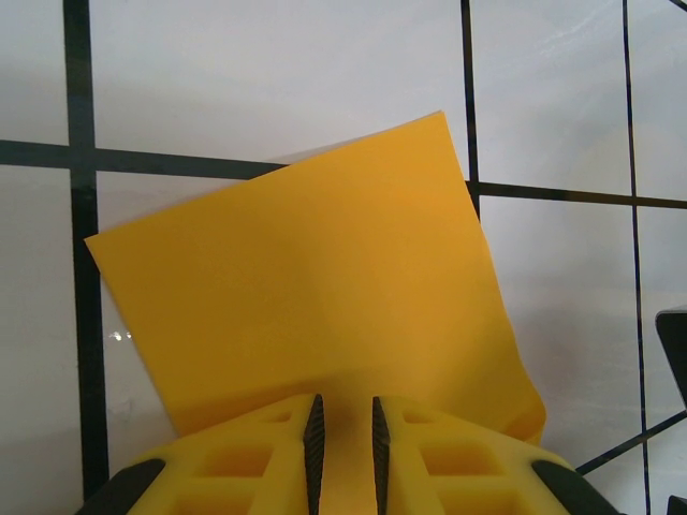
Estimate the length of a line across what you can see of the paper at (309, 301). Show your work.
Actual size ≈ 7.7 cm
Endpoints: (264, 176), (373, 479)
Apparent size = √((373 - 264)² + (479 - 176)²) = 322 px
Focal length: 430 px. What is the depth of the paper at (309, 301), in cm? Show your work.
Distance from the camera = focal length × actual size / apparent size = 430 × 7.7 / 322 = 10.3 cm
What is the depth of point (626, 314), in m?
0.172
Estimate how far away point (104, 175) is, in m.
0.075
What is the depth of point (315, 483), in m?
0.083
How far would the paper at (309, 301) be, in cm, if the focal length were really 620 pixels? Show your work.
Distance from the camera = focal length × actual size / apparent size = 620 × 7.7 / 322 = 14.8 cm
